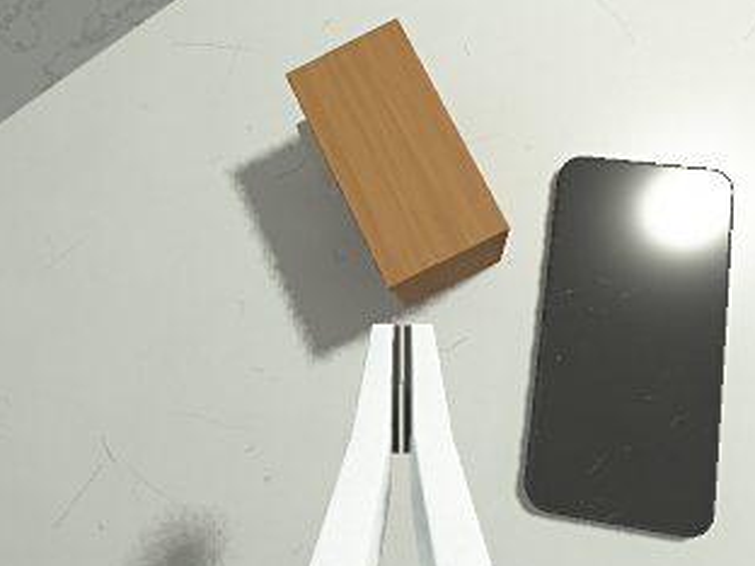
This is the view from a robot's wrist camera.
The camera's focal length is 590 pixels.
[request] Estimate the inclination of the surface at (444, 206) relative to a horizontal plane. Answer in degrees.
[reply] 0°
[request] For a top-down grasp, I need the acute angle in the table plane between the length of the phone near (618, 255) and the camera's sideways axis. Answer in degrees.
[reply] 81°
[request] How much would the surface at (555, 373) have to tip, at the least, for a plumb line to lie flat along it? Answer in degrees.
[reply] 89°
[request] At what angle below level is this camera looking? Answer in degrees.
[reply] 78°
